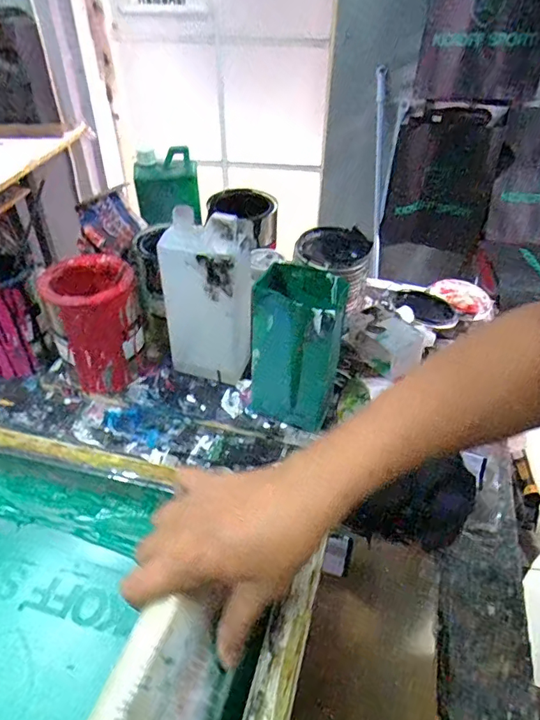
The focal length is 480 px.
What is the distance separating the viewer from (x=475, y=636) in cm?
42.9

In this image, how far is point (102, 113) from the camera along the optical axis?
1.961 m

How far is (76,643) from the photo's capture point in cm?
39.8

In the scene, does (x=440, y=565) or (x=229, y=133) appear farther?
(x=229, y=133)

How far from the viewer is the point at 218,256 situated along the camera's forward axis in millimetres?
519

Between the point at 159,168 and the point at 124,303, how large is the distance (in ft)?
0.782

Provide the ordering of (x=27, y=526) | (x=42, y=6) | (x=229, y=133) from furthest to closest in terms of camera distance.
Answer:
(x=229, y=133)
(x=42, y=6)
(x=27, y=526)

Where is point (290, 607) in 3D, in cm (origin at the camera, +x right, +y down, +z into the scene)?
(1.6, 19.5, 37.7)

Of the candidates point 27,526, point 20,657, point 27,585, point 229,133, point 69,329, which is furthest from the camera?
point 229,133

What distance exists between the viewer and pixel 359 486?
304mm

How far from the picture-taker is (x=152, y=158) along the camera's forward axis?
69.5cm

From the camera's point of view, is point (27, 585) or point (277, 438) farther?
point (277, 438)

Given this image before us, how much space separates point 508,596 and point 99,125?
83.87 inches

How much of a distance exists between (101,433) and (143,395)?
0.226 ft

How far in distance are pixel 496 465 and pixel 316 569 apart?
0.952 ft

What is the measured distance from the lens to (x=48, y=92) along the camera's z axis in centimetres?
175.8

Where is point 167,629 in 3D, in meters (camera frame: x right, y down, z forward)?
(-0.063, 0.165, 0.292)

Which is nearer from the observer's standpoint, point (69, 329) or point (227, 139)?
point (69, 329)

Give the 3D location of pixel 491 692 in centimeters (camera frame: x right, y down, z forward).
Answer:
(18.5, 27.7, 39.9)

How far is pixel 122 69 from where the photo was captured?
1.922m

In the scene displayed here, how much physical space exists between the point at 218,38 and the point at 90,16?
0.473 m

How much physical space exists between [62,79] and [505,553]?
2046mm

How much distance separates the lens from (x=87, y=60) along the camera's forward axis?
1.828 m
